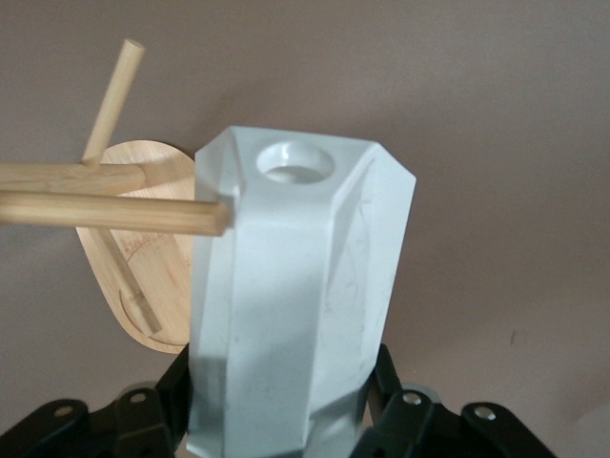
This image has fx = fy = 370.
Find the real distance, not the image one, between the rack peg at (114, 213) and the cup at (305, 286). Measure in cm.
It's about 5.3cm.

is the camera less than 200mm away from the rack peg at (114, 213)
Yes.

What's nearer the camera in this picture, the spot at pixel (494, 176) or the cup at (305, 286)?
The cup at (305, 286), by the look of it.

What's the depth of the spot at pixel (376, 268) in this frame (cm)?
11.2cm from the camera.

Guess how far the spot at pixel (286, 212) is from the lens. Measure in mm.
Roughly 88mm.

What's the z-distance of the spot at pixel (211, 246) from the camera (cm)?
Maybe 10.0cm.

